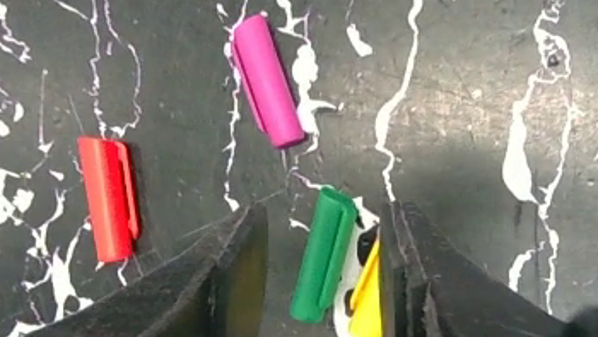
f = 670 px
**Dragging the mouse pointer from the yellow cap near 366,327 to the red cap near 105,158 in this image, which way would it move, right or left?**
left

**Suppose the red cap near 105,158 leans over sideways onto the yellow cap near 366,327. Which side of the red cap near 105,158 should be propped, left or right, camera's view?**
right

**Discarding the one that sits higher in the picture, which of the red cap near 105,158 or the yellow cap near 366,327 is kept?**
the yellow cap

